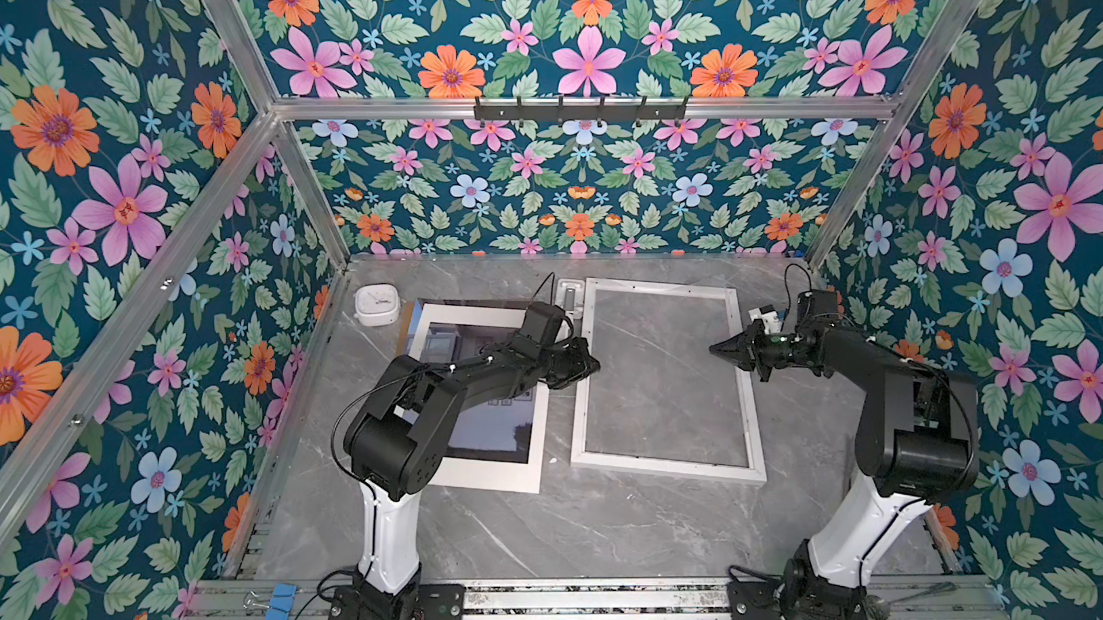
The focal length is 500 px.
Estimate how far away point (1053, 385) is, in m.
0.68
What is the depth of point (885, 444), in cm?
51.1
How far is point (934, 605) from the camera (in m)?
0.77
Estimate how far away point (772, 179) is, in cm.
109.0
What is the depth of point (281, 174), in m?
1.02
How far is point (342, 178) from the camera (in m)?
1.08
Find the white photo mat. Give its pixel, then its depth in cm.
(517, 478), 90.1 cm
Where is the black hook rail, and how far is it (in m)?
(519, 112), 0.938 m
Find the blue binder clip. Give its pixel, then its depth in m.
(278, 614), 0.747 m
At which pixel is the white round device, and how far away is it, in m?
(377, 303), 1.089 m
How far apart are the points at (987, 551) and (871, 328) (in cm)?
43.7
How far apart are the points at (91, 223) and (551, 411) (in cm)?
73.3
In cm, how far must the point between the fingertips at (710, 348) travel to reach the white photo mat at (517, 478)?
43.5
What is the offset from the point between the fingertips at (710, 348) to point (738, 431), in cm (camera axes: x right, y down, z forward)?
4.9, 15.4, -1.5
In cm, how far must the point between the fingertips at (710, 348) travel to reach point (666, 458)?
22.2
